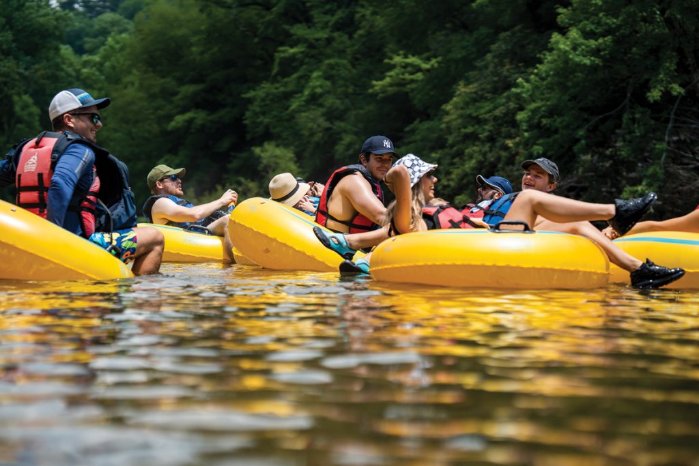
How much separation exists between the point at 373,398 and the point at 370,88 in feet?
94.4

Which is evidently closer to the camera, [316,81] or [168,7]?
[316,81]

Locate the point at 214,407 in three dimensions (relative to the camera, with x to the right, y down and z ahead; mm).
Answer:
(-385, 497, 2795)

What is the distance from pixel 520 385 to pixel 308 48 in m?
33.1

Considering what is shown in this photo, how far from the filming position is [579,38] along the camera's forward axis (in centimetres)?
1688

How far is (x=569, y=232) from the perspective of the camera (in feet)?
22.7

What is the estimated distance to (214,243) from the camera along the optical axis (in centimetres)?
1091

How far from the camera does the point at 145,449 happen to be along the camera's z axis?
2357mm

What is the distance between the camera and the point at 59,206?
6.62m

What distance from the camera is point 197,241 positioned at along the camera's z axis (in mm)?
10781

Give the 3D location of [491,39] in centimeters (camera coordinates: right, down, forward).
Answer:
(374, -509, 2581)

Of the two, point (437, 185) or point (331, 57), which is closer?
point (437, 185)

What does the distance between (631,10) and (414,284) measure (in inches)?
443

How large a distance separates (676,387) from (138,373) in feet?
5.78

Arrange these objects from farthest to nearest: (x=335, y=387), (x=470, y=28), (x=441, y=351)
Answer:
1. (x=470, y=28)
2. (x=441, y=351)
3. (x=335, y=387)

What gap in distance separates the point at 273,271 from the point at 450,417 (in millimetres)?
5927

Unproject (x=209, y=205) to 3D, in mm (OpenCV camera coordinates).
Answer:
(-1423, -277, 9969)

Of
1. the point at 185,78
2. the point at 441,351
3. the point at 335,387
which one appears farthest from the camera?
the point at 185,78

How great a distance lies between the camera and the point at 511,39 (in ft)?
76.9

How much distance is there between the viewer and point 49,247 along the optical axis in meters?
6.48

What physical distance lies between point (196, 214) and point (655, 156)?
9564 mm

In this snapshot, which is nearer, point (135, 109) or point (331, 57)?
point (331, 57)

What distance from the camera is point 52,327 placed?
14.1ft
